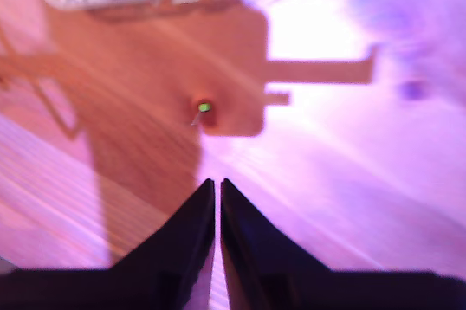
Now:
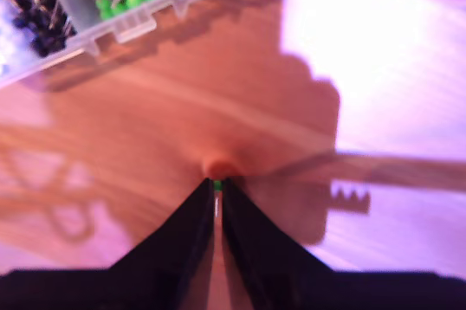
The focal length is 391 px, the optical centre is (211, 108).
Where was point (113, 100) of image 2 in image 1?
[146, 40]
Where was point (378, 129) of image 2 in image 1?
[307, 99]
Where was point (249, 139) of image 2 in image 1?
[228, 88]
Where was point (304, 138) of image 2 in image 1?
[262, 95]
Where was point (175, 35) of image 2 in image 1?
[202, 8]
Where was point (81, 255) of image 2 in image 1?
[82, 147]
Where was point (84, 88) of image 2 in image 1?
[128, 26]
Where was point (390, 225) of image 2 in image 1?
[298, 162]
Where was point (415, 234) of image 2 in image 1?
[311, 170]
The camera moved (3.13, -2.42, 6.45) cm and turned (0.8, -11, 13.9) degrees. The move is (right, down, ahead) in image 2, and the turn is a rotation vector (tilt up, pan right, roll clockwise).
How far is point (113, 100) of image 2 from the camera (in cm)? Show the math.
Same point in image 1: (146, 40)
Lens distortion: small
Corrected for the turn = (146, 40) rotated by (-0.8, 11, -13.9) degrees = (208, 55)
Disparity in x = 208 - 113 = 95 px
Pixels from centre = 208 - 211 = -3 px
Depth = (focal length * move right - pixels from centre * move ahead) / disparity = (391 * 3.13 - (-3) * 6.45) / 95 = (1223.83 - (-19.35)) / 95 = 1243.18 / 95 = 13.1 cm
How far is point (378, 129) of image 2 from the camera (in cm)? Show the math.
Same point in image 1: (307, 99)
Lens distortion: small
Corrected for the turn = (307, 99) rotated by (-0.8, 11, -13.9) degrees = (386, 70)
Disparity in y = 70 - 129 = -59 px
Pixels from centre = 70 - 108 = -38 px
Depth = (focal length * move down - pixels from centre * move ahead) / disparity = (391 * (-2.42) - (-38) * 6.45) / (-59) = (-946.22 - (-245.1)) / (-59) = -701.12 / (-59) = 11.9 cm
